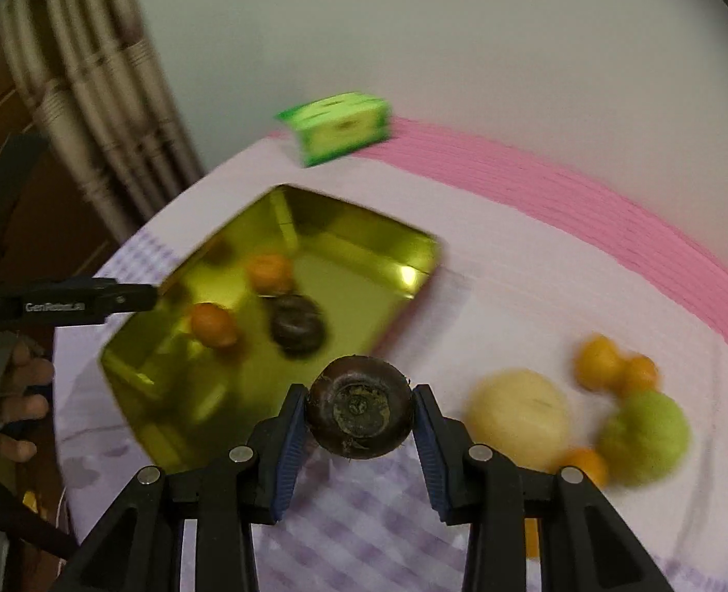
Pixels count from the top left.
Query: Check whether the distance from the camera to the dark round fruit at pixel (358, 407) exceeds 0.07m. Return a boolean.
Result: True
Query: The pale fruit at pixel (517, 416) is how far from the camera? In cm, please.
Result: The depth is 13.9cm.
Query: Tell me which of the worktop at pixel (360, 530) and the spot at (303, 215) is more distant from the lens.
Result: The spot at (303, 215) is further.
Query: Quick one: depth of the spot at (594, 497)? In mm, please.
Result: It's about 51mm away.
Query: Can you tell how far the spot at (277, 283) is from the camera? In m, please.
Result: About 0.241m from the camera.
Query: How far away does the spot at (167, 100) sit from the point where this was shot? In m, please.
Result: Somewhere near 0.756m.
